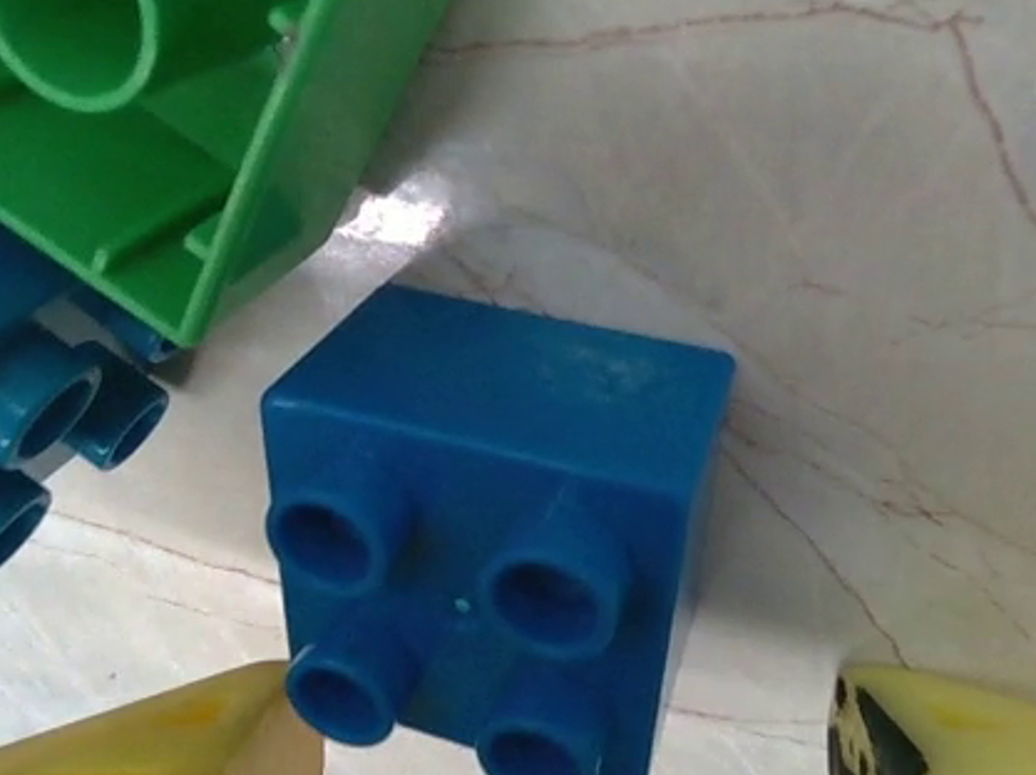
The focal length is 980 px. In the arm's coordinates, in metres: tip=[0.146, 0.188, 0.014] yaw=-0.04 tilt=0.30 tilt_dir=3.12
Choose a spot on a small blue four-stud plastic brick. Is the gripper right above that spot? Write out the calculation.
Small blue four-stud plastic brick: at (498, 527)
Spot straight below the gripper: (596, 658)
Error right in the image ≈ -0.002 m
Error up in the image ≈ 0.031 m
Image right, in the arm's axes = (cos(yaw), sin(yaw)) = (cos(-0.04), sin(-0.04)) = (0.999, -0.040)
Image up, in the arm's axes = (-sin(yaw), cos(yaw)) = (0.040, 0.999)
Move = error right · image right + error up · image up = -0.002 · (0.999, -0.040) + 0.031 · (0.040, 0.999) = (-0.001, 0.031) m
New position = tip + move = (0.146, 0.188) + (-0.001, 0.031) = (0.145, 0.219) m
Length of the move = √((-0.001)² + 0.031²) = 0.031 m
Lined up (within 0.02 m)? 0.031 ≥ 0.02, so no
